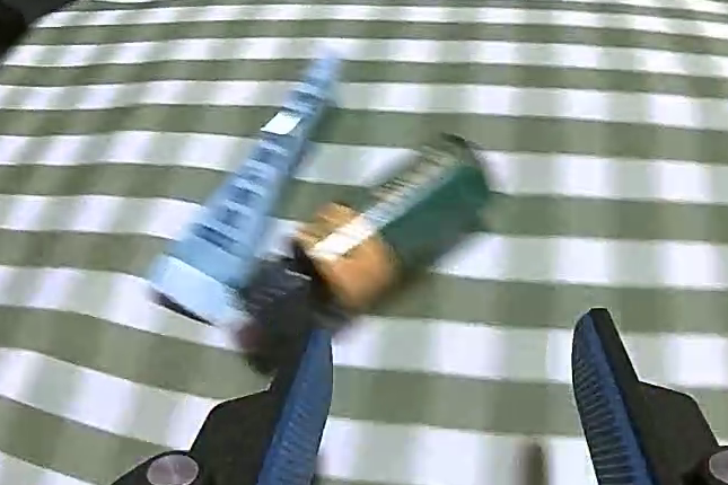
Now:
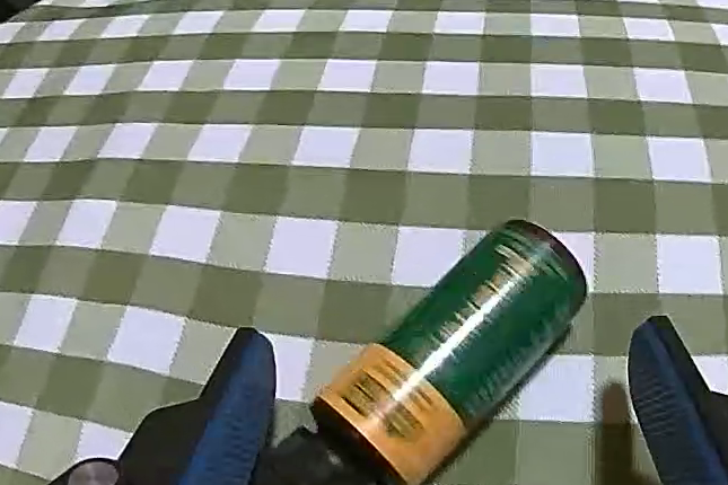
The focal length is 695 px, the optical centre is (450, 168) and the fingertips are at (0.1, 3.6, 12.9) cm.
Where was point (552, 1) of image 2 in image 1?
[503, 25]
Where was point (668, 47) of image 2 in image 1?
[595, 71]
